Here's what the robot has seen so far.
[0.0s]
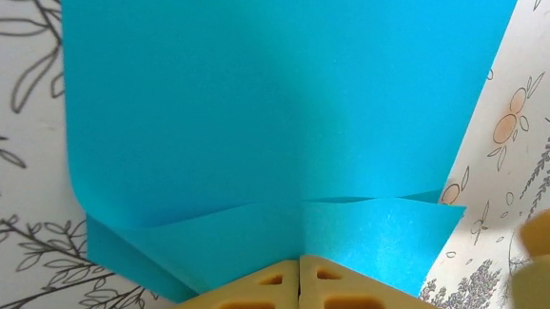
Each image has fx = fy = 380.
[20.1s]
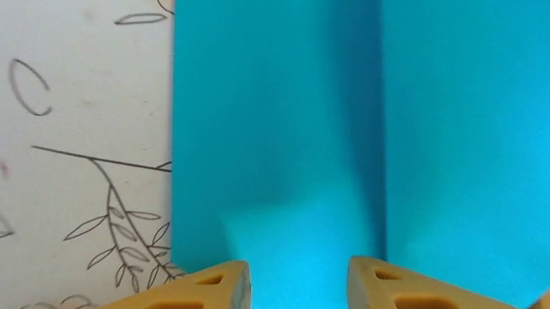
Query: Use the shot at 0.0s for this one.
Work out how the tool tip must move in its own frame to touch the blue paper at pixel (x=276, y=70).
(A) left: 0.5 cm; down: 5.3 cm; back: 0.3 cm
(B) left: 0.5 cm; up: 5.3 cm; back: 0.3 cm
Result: (B) left: 0.5 cm; up: 5.3 cm; back: 0.3 cm
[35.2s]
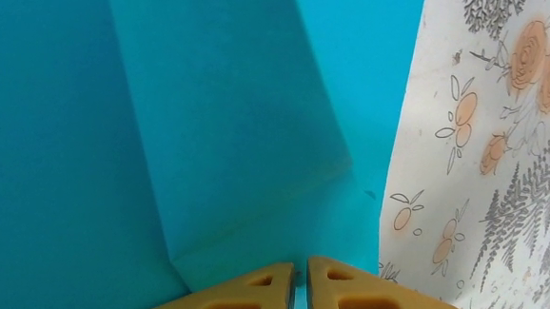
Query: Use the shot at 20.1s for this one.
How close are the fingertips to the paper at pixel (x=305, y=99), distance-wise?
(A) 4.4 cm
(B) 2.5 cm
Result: (A) 4.4 cm
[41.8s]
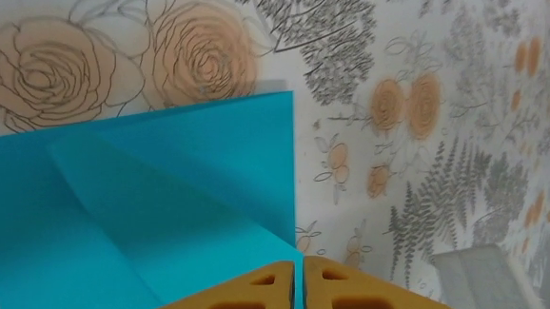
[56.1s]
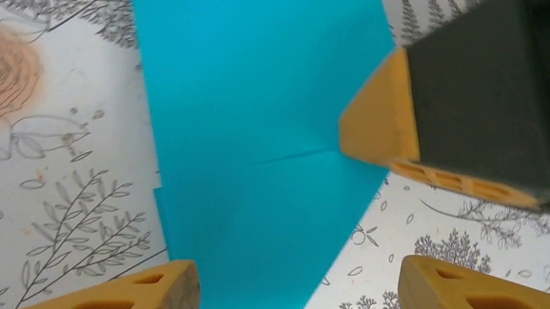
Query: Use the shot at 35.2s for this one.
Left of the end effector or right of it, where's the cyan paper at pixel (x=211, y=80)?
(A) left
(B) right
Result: (A) left
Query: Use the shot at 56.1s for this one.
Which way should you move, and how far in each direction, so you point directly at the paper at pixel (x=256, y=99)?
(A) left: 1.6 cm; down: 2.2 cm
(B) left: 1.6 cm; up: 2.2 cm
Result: (B) left: 1.6 cm; up: 2.2 cm
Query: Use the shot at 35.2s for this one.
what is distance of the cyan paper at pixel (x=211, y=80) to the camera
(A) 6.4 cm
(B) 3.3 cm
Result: (A) 6.4 cm
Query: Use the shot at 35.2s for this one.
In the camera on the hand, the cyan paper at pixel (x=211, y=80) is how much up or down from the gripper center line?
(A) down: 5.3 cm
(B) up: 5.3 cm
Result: (B) up: 5.3 cm
